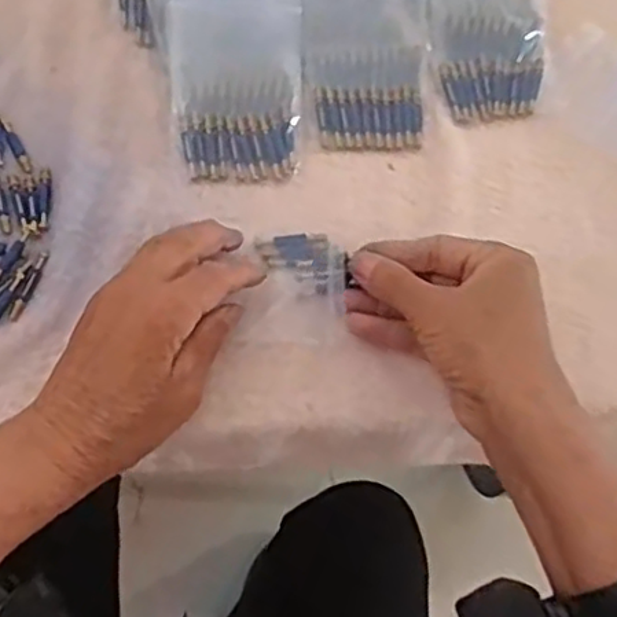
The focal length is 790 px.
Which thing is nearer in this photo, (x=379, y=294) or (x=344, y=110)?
(x=379, y=294)

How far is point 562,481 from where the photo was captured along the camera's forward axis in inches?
13.31

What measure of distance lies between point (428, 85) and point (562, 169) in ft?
0.31

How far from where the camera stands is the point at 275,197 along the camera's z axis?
17.77 inches

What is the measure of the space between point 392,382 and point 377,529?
27.5 centimetres

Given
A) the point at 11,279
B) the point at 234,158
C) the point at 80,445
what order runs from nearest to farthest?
the point at 80,445
the point at 11,279
the point at 234,158

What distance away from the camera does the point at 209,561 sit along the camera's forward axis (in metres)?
1.09

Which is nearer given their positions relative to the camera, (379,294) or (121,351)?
(121,351)

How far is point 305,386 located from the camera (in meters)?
0.41

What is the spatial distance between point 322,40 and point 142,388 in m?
0.25

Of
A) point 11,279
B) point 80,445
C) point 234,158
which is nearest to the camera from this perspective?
point 80,445

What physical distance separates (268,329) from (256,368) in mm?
22

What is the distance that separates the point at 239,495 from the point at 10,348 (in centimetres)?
75.8

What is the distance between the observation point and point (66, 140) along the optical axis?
0.44m

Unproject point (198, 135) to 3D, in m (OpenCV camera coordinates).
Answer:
(-0.064, -0.102, 0.451)

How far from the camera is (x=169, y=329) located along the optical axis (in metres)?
0.35

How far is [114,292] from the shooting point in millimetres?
360

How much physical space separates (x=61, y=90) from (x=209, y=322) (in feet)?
0.62

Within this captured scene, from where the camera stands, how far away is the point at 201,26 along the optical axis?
0.45m

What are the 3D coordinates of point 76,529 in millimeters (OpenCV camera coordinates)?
(-209, 197, 714)

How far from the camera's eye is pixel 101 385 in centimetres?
34.4

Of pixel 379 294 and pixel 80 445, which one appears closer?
pixel 80 445

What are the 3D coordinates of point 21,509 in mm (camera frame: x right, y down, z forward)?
(-120, 84, 330)
